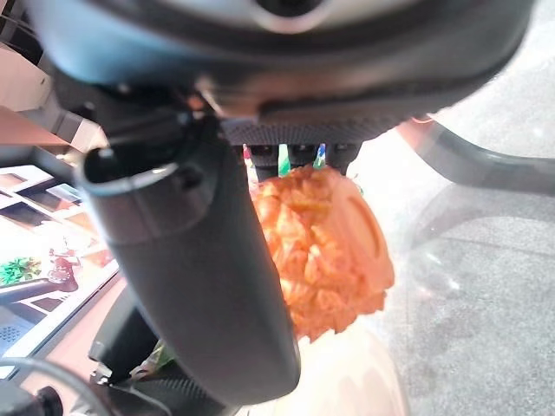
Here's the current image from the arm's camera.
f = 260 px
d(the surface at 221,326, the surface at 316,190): 0.063 m
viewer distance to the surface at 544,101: 0.494 m
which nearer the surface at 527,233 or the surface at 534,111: the surface at 527,233
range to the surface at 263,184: 0.117 m
